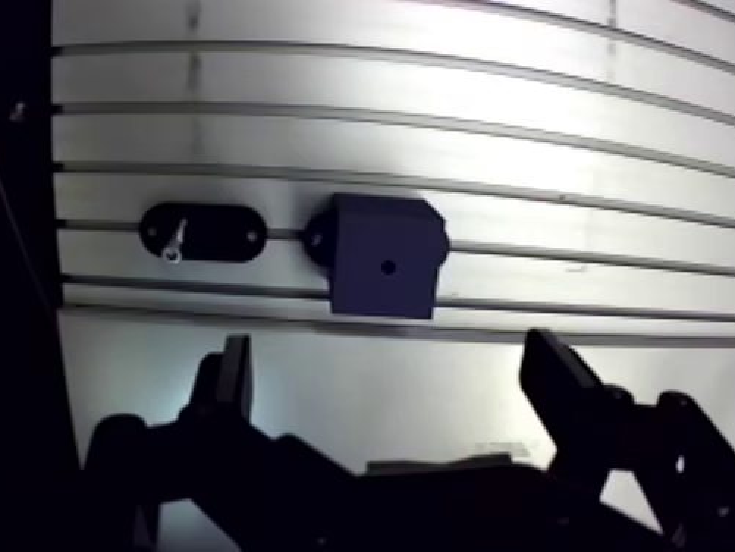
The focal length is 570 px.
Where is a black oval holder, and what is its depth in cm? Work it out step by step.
Position in the image: (210, 232)
Edges: (138, 231), (267, 231)
Size in the image = 267 - 138 = 129 px
True size ~ 10.6 cm
Distance from the camera = focal length * true size / size in the image = 570 * 10.6 / 129 = 46.8 cm
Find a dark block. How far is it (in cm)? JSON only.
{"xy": [383, 257], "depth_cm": 38.6}
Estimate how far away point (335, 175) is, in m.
0.45
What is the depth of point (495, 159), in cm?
42.7
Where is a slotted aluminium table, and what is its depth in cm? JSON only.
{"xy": [580, 191], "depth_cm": 43.1}
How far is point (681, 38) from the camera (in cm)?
37.7
